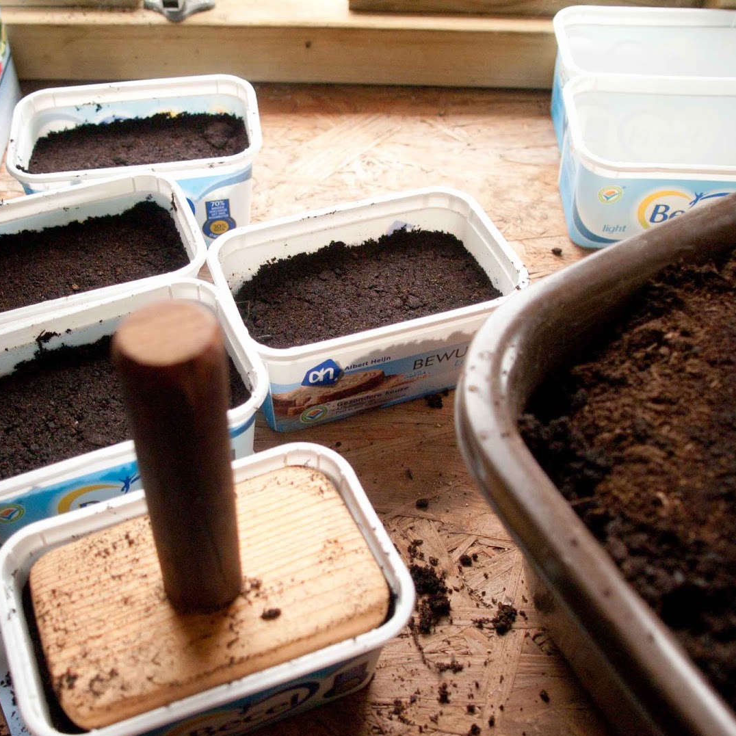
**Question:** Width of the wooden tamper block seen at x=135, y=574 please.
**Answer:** Approx. 10.7 cm.

